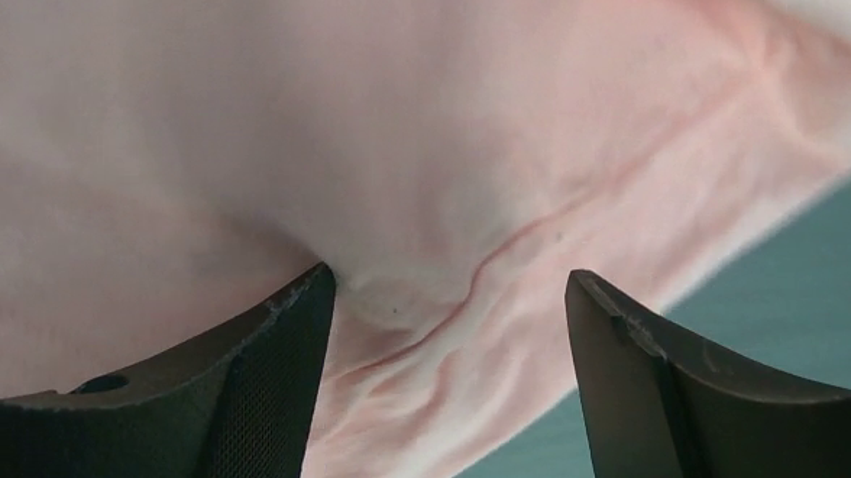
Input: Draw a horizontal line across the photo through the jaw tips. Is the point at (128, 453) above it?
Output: No.
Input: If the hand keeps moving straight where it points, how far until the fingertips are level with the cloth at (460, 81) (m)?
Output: 0.033 m.
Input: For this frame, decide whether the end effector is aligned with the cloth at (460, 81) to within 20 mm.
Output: No.
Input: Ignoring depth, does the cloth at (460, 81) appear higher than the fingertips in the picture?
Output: Yes.
